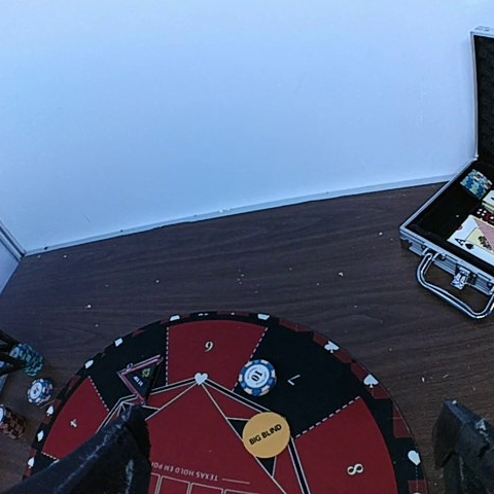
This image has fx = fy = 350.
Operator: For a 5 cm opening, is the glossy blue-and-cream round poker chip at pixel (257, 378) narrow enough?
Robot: yes
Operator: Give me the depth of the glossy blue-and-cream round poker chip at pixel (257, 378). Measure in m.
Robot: approx. 0.348 m
